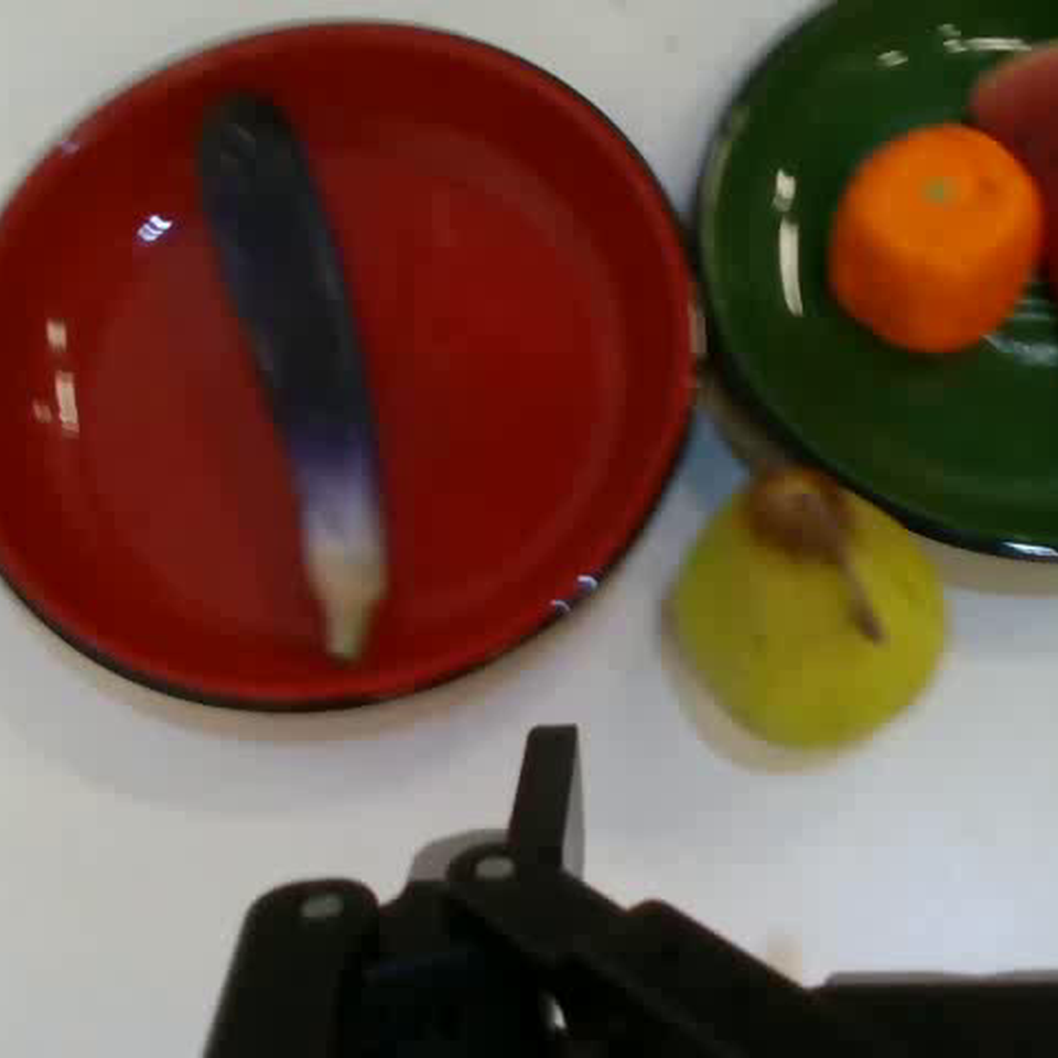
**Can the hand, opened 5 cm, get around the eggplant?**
Yes

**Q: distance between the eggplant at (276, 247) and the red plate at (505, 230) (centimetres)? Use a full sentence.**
In the real scene, the eggplant at (276, 247) and the red plate at (505, 230) are separated by 8.3 cm, point to point.

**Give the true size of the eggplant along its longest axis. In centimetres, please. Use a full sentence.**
Measured end to end, the eggplant is approximately 18.0 cm.

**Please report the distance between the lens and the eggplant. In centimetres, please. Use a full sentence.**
The z-distance from the camera to the eggplant is 42.8 cm.

